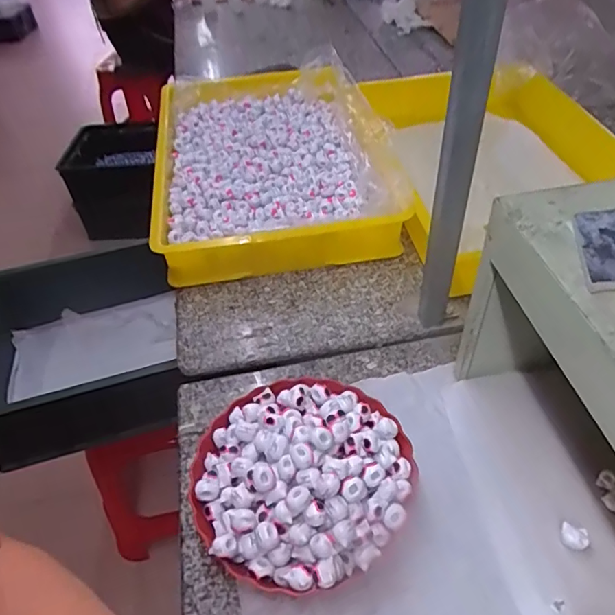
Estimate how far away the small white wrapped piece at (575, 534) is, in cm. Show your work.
Opposite edges: (563, 521), (587, 548)
Physical size ≈ 3.6 cm
Size in the image = sqrt((587 - 563)^2 + (548 - 521)^2) = 36 px
Focal length ≈ 520 px
Depth = focal length * physical size / size in the image = 520 * 3.6 / 36 = 52.0 cm
